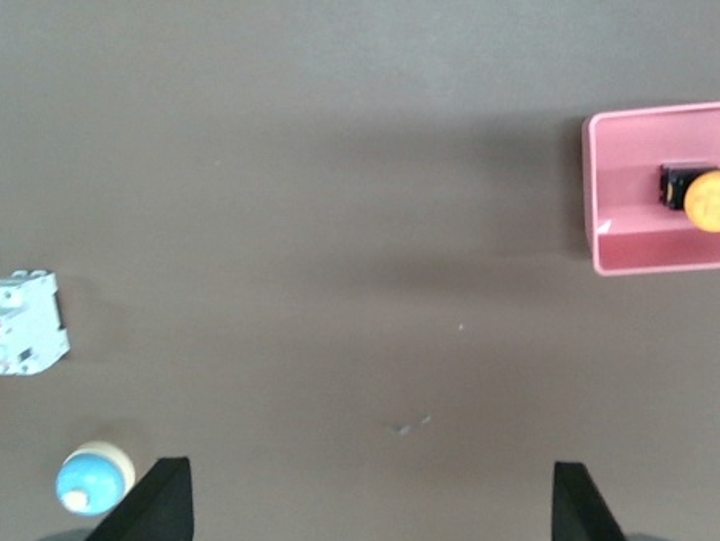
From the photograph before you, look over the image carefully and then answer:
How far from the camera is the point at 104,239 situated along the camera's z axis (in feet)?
1.764

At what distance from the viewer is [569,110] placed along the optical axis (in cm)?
44.3

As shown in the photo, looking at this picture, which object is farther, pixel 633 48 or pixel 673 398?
pixel 673 398

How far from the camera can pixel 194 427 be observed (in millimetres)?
582

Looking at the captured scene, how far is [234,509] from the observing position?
60.4 centimetres

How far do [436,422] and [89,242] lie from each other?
33.4 centimetres

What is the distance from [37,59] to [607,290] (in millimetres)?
487

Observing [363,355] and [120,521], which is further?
[363,355]

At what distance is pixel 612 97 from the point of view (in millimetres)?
435

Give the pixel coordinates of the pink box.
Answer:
(623, 196)

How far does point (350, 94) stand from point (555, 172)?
16.8cm

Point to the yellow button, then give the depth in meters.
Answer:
(714, 201), 0.368 meters

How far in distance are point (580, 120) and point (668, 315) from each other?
0.175 meters

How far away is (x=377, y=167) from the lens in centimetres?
48.1

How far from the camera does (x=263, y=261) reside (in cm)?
52.0

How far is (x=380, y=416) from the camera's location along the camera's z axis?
0.547 metres

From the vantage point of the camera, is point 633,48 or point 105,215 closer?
point 633,48

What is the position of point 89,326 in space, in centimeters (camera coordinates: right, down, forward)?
(-23.6, 4.9, 56.6)

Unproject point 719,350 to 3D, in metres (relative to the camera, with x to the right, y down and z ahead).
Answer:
(0.295, 0.066, 0.480)
